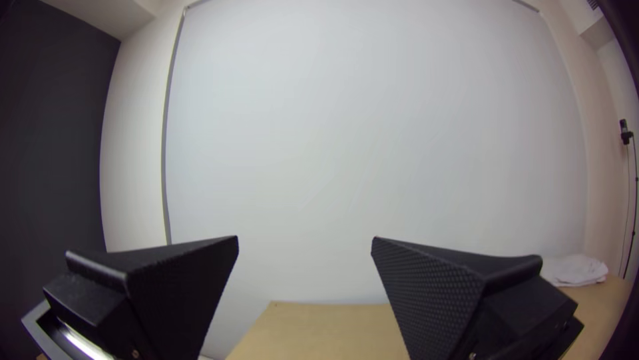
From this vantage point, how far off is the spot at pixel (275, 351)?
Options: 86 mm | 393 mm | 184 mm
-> 393 mm
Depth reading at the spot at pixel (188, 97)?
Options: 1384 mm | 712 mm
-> 712 mm
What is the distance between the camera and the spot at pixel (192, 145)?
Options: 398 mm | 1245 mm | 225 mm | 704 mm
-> 704 mm
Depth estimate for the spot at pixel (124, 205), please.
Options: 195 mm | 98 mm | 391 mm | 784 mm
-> 784 mm
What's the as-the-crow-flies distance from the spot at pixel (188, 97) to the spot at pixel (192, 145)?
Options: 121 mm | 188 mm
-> 188 mm
